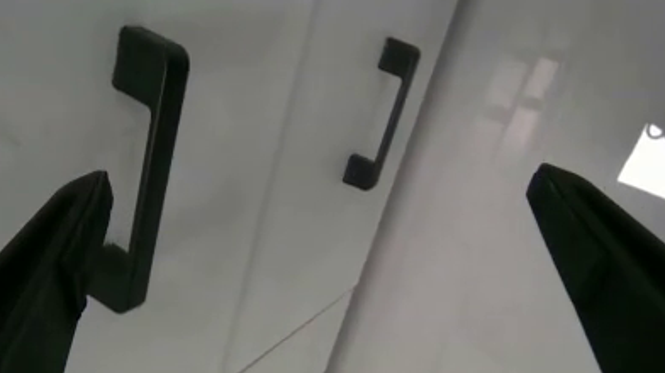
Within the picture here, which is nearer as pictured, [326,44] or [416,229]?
[326,44]

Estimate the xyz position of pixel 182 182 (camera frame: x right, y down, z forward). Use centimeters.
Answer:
(-6.3, -0.2, 22.9)

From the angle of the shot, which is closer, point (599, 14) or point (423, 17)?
point (423, 17)

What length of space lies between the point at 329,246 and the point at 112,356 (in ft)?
0.588

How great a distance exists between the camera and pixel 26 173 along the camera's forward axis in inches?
6.64

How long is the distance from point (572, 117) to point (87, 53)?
45.7 cm

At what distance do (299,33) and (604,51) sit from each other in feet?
1.165

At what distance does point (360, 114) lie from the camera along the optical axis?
0.332 metres

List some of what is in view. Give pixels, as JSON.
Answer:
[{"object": "black handle", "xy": [151, 163]}]

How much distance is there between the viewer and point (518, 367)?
57.9 cm

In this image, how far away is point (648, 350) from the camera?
93mm

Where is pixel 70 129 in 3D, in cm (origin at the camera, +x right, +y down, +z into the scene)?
(-8.6, -1.9, 17.5)

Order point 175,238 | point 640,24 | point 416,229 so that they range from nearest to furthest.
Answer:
point 175,238, point 640,24, point 416,229

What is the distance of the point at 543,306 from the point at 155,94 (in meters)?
0.488

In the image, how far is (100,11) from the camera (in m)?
0.168

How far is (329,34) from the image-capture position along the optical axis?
27.0 centimetres

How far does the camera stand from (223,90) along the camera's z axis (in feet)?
0.743

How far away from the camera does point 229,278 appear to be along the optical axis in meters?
0.291
